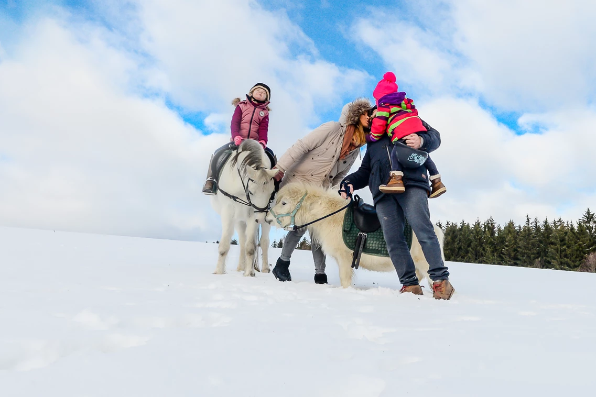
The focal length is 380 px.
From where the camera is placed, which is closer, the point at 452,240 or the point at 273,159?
the point at 273,159

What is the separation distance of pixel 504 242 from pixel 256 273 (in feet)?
185

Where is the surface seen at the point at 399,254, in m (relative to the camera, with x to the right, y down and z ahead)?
(1.15, 0.64, 4.27)

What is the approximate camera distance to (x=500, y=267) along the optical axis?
12.2m

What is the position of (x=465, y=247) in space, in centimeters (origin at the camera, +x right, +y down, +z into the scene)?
(2468, 729, 5538)

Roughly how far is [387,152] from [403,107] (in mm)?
534

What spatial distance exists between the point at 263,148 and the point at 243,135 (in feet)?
1.34

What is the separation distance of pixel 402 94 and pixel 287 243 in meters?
2.56

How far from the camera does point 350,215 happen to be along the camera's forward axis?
484 centimetres

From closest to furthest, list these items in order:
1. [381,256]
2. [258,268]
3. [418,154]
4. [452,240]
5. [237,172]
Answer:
[418,154], [381,256], [237,172], [258,268], [452,240]

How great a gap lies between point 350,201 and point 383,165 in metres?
0.78

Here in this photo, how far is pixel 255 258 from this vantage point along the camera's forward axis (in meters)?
6.44

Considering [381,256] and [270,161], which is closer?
[381,256]

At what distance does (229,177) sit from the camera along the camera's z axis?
5.64 m

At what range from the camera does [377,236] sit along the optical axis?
4703 millimetres

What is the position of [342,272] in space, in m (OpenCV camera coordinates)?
(0.55, 0.93, 4.72)

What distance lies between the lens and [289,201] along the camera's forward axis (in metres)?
5.07

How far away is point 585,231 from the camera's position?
4531cm

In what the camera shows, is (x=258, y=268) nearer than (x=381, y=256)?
No

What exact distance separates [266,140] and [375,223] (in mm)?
2501

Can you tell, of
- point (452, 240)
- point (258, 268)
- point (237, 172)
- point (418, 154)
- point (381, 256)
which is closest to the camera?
point (418, 154)

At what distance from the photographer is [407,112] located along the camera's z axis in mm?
4137

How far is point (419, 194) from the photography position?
407 cm
